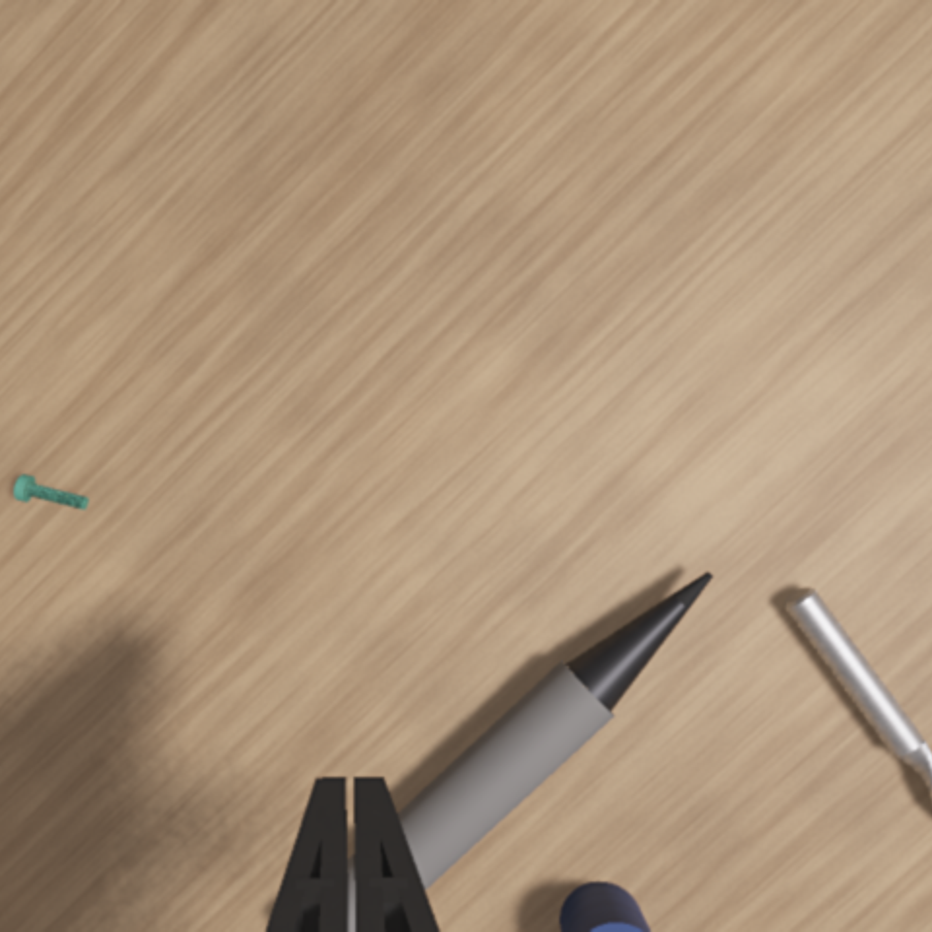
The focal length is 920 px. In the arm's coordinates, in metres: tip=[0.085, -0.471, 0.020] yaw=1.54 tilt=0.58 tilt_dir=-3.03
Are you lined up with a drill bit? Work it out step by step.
Drill bit: at (911, 750)
Going straight down, the gripper lands at: (386, 653)
Gap right in the image ≈ 0.129 m
Gap up in the image ≈ -0.021 m
Image right, in the arm's axes = (cos(yaw), sin(yaw)) = (cos(1.54), sin(1.54)) = (0.031, 1.000)
Image up, in the arm's axes = (-sin(yaw), cos(yaw)) = (-1.000, 0.031)
Move = gap right × image right + gap up × image up = 0.129 × (0.031, 1.000) + (-0.021) × (-1.000, 0.031) = (0.025, 0.128) m
New position = tip + move = (0.085, -0.471) + (0.025, 0.128) = (0.110, -0.343) m
Distance to move = √(0.025² + 0.128²) = 0.130 m
Lined up (within 0.02 m)? 0.130 ≥ 0.02, so no
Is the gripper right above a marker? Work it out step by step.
Marker: at (531, 742)
Going straight down, the gripper lands at: (386, 653)
Gap right in the image ≈ 0.036 m
Gap up in the image ≈ -0.018 m
Image right, in the arm's axes = (cos(yaw), sin(yaw)) = (cos(1.54), sin(1.54)) = (0.031, 1.000)
Image up, in the arm's axes = (-sin(yaw), cos(yaw)) = (-1.000, 0.031)
Move = gap right × image right + gap up × image up = 0.036 × (0.031, 1.000) + (-0.018) × (-1.000, 0.031) = (0.019, 0.035) m
New position = tip + move = (0.085, -0.471) + (0.019, 0.035) = (0.104, -0.436) m
Distance to move = √(0.019² + 0.035²) = 0.040 m
Lined up (within 0.02 m)? 0.040 ≥ 0.02, so no
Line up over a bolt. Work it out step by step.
Bolt: at (47, 494)
Going straight down, the gripper lands at: (386, 653)
Gap right in the image ≈ -0.092 m
Gap up in the image ≈ 0.044 m
Image right, in the arm's axes = (cos(yaw), sin(yaw)) = (cos(1.54), sin(1.54)) = (0.031, 1.000)
Image up, in the arm's axes = (-sin(yaw), cos(yaw)) = (-1.000, 0.031)
Move = gap right × image right + gap up × image up = -0.092 × (0.031, 1.000) + 0.044 × (-1.000, 0.031) = (-0.047, -0.091) m
New position = tip + move = (0.085, -0.471) + (-0.047, -0.091) = (0.038, -0.562) m
Distance to move = √((-0.047)² + (-0.091)²) = 0.102 m
Lined up already (within 0.02 m)? 0.102 ≥ 0.02, so no
